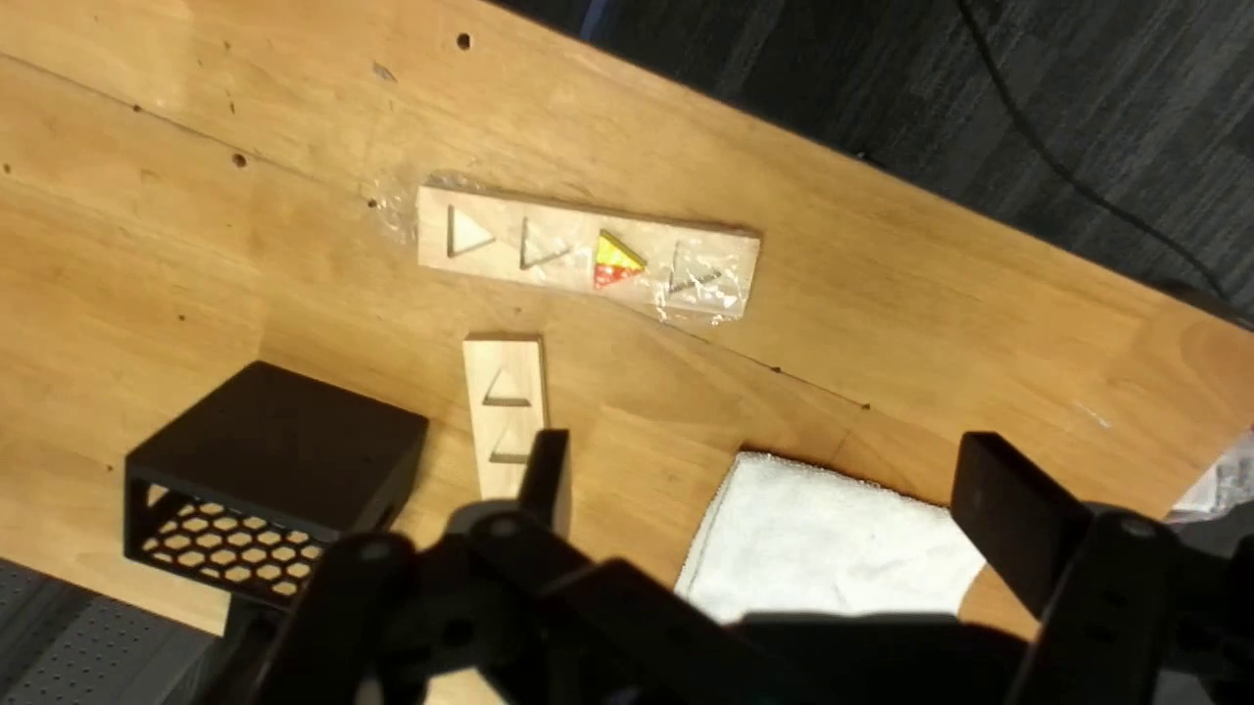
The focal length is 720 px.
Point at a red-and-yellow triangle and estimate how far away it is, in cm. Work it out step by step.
Pixel: (617, 262)
Endpoints: (594, 258), (642, 258)
Size in the image = 642 - 594 = 48 px
Physical size ≈ 3.0 cm
Depth = focal length · physical size / size in the image = 720 · 3.0 / 48 = 45.0 cm
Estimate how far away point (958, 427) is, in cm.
49.5
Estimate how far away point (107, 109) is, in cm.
46.2
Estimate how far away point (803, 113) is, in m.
1.252
